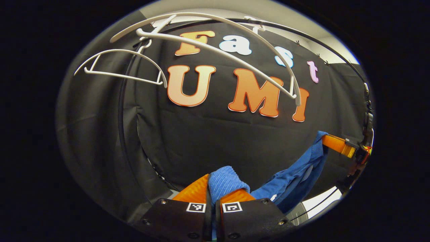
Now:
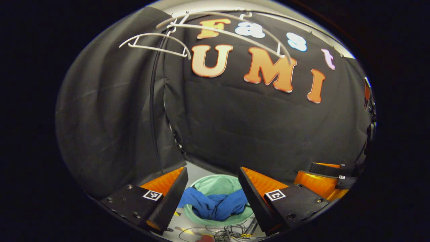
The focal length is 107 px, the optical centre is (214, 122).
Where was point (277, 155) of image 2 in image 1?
[265, 177]
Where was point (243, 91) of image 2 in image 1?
[227, 121]
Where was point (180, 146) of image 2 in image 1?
[163, 177]
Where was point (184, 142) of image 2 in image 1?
[167, 173]
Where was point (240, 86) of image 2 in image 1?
[224, 116]
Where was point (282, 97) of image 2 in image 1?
[268, 123]
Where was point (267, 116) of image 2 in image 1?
[253, 144]
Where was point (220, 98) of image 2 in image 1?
[202, 130]
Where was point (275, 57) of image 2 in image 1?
[261, 80]
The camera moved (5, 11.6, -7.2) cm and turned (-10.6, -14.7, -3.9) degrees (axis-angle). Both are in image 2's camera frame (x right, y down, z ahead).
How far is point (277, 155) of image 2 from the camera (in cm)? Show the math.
Same point in image 1: (265, 177)
Lens distortion: too large to triangulate
Depth by eye ≈ 72.8 cm
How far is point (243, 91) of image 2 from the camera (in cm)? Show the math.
Same point in image 1: (227, 121)
Lens distortion: too large to triangulate
Depth by eye ≈ 64.7 cm
